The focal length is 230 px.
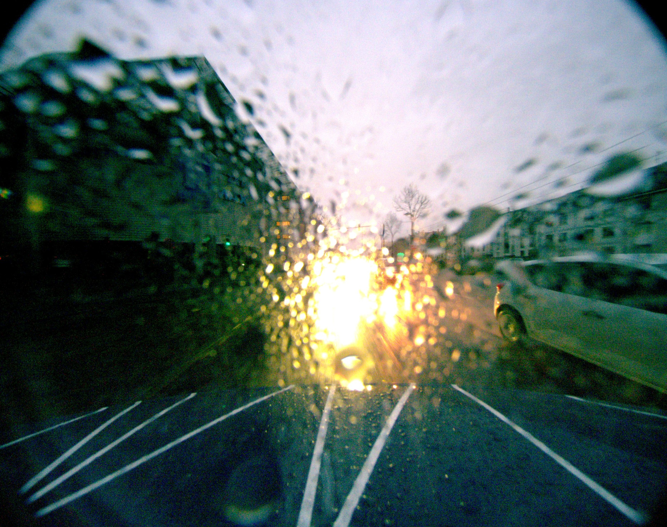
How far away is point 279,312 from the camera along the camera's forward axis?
795cm

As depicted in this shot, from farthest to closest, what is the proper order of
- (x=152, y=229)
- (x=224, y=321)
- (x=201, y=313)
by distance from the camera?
1. (x=152, y=229)
2. (x=201, y=313)
3. (x=224, y=321)

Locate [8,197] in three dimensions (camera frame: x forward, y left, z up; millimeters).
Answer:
(31181, 43401, 9162)

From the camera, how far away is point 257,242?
38623 mm

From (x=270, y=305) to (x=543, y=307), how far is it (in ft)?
26.9

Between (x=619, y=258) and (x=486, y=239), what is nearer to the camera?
(x=619, y=258)

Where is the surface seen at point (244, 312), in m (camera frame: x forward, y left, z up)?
(7.93, 3.07, -1.56)

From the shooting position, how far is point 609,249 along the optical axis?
35.4m

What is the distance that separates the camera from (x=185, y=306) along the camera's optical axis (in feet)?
27.1

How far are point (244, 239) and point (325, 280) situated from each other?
2236 centimetres

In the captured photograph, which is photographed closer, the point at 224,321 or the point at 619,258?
the point at 224,321

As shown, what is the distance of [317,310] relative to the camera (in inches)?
314

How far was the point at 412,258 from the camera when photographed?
26.9m

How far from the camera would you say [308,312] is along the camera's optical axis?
7768 millimetres

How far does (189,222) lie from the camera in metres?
27.8

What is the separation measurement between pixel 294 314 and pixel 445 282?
36.5ft

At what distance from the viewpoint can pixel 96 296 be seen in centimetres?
1023

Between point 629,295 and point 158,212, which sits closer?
point 629,295

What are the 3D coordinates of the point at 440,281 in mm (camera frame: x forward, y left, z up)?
(15365, -6969, -1019)

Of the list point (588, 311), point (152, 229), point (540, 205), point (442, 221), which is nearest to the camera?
point (588, 311)

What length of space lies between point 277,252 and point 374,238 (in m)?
27.2

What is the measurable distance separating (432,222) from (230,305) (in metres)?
21.2

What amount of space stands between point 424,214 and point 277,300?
63.9 ft
